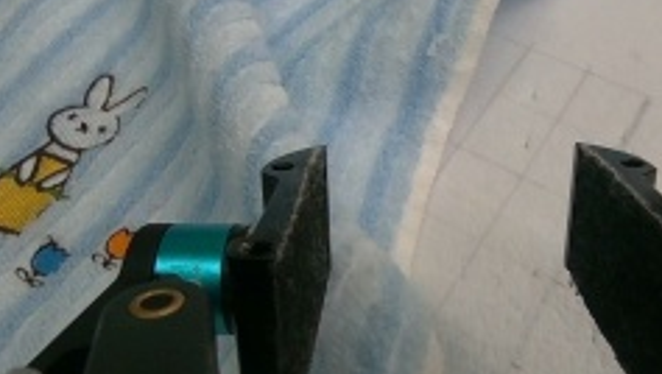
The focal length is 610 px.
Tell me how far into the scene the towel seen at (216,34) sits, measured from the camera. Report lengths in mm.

About 180 millimeters

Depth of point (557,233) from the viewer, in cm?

About 14.9 centimeters

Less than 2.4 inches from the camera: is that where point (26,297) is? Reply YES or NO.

NO

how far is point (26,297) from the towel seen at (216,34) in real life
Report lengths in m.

About 0.085 meters

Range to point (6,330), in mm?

About 143 millimeters

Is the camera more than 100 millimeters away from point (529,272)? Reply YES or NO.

YES

